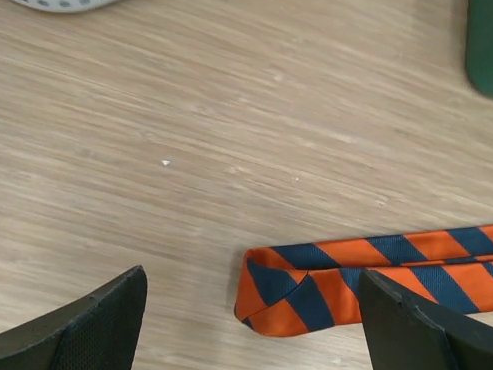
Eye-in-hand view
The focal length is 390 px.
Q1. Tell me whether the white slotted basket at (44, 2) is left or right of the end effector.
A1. left

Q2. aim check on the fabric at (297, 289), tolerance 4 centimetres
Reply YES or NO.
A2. NO

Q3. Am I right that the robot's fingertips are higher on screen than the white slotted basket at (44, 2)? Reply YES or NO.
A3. NO

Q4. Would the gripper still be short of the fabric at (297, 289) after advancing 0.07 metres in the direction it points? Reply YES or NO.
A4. NO

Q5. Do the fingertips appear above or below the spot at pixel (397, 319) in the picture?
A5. above

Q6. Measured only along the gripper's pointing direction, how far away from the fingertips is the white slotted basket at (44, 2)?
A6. 16.7 centimetres

